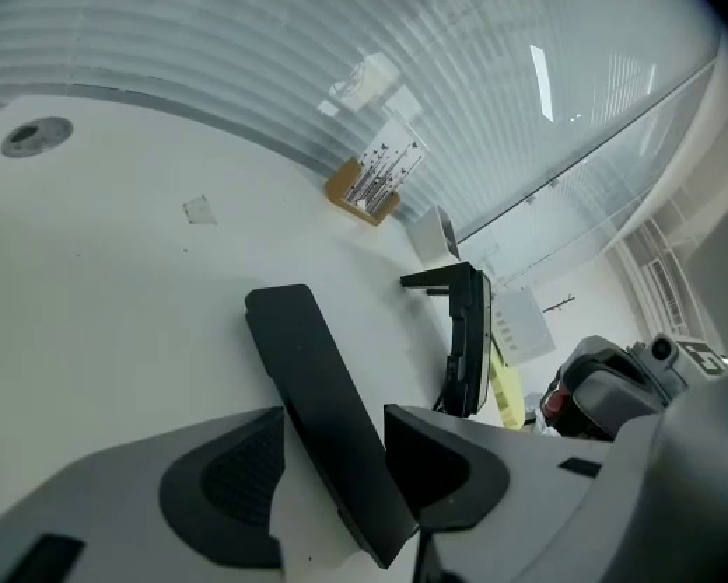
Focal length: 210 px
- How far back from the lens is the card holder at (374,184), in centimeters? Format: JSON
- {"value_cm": 29.3}
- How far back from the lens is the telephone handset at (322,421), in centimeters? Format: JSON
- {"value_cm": 9.9}
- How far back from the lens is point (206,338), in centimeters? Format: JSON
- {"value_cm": 9.4}
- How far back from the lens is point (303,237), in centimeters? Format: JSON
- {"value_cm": 19.6}
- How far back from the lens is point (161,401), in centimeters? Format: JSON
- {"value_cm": 6.4}
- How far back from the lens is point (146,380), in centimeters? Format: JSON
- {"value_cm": 6.2}
